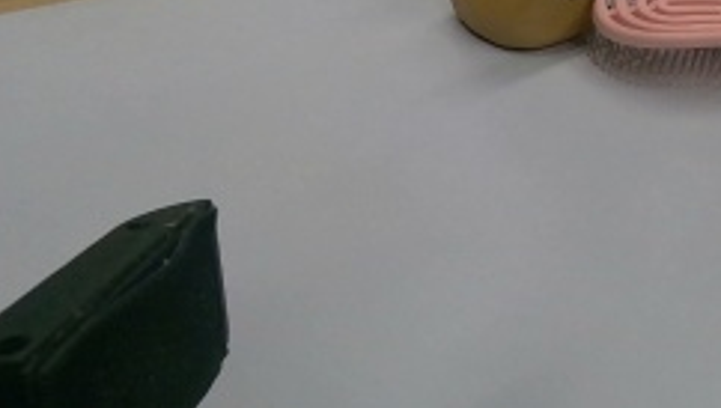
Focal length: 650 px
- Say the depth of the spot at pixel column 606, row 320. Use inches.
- ~7.6 in
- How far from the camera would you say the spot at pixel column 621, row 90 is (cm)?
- ~29.4 cm
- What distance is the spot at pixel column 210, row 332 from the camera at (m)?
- ~0.088 m
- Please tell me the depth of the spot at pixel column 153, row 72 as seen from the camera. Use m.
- ~0.306 m
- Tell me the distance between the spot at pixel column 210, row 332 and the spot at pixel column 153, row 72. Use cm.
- ~24.2 cm
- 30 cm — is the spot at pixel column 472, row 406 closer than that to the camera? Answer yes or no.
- Yes
